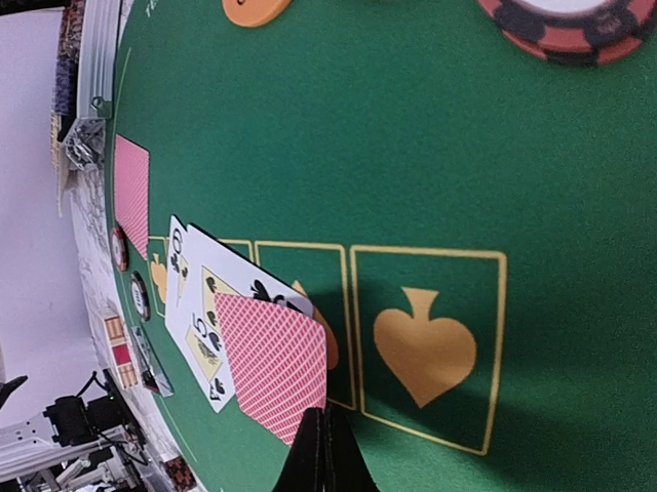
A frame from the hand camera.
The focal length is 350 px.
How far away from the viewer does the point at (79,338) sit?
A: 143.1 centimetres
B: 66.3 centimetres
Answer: B
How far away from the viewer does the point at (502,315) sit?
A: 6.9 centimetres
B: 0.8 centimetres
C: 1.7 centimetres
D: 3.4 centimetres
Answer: A
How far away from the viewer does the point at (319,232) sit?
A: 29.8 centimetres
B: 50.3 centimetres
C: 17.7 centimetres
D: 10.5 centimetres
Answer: D
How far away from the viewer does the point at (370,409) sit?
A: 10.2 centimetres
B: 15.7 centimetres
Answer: A
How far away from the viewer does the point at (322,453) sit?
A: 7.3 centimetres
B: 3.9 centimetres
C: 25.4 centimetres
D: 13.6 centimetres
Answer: A
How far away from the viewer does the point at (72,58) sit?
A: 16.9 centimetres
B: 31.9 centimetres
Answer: B
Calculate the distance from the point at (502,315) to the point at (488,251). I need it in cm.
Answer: 1.5 centimetres.
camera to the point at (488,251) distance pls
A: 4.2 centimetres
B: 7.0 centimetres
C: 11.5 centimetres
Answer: B
